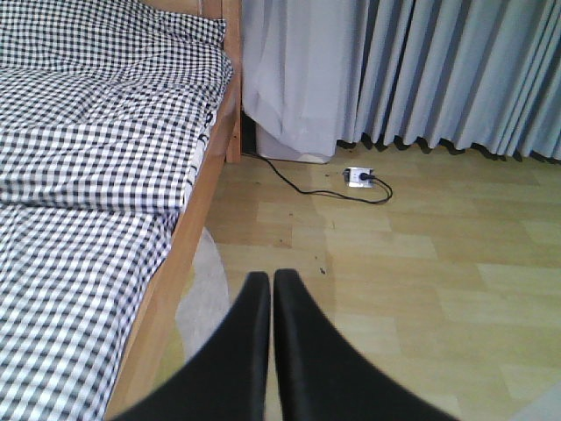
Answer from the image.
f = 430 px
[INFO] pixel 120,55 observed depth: 4.6 ft
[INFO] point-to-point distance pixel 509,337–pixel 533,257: 1.4 ft
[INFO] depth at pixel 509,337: 4.1 ft
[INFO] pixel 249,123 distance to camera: 6.4 ft
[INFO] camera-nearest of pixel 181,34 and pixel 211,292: Pixel 211,292
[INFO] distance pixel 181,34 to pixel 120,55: 0.9 ft
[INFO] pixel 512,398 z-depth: 3.6 ft
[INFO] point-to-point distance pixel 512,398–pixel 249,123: 4.5 ft
